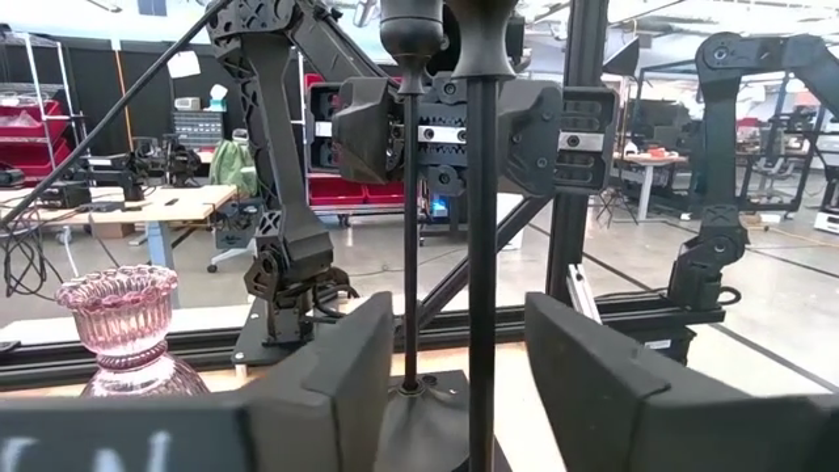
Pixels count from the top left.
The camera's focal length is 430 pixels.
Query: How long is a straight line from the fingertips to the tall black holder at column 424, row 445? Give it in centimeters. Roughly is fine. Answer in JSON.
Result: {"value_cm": 13}
